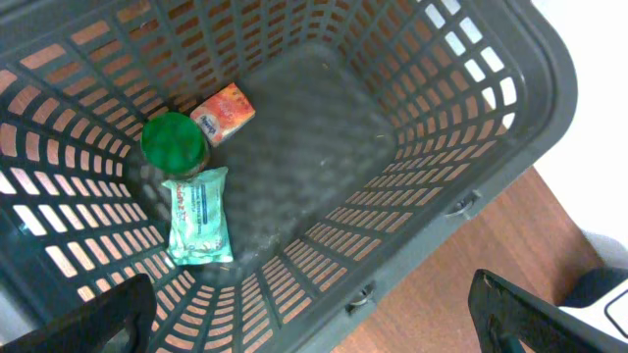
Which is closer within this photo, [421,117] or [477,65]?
[477,65]

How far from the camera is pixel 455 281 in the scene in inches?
20.72

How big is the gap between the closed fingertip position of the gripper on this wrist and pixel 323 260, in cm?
21.1

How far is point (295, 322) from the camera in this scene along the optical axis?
217mm

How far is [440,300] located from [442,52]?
15.10 inches

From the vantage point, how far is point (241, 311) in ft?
1.04

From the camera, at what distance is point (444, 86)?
0.37m

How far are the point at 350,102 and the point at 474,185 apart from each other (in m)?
0.30

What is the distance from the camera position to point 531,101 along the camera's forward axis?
0.916 ft

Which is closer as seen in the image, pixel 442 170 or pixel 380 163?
pixel 442 170

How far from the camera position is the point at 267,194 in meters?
0.46

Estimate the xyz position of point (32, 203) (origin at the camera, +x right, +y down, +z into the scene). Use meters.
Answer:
(-0.207, 0.019, 0.231)

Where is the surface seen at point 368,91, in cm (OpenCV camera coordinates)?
(8.2, -13.2, 49.0)

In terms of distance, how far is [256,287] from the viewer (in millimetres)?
359

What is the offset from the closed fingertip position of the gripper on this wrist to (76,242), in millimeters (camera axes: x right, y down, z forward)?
(-185, 17, 151)

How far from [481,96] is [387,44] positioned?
138 millimetres

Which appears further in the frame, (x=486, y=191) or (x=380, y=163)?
(x=380, y=163)

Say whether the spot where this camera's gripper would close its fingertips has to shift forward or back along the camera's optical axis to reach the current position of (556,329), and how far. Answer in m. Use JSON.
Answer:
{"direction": "back", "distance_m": 0.033}

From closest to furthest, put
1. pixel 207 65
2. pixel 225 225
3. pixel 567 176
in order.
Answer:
pixel 207 65, pixel 225 225, pixel 567 176

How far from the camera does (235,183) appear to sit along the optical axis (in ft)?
1.48

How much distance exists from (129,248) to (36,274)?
11.8 centimetres

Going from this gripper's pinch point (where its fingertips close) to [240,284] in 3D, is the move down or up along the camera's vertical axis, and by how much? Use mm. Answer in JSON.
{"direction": "down", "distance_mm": 104}

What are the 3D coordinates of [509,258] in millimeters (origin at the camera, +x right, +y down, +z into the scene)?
(341, 142, 552)

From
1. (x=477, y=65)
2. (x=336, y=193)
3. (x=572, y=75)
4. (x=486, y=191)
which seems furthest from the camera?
(x=336, y=193)

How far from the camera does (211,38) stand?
34.1 cm

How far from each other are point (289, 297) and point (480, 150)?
0.709ft

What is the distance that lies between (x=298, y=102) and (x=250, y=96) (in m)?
0.07
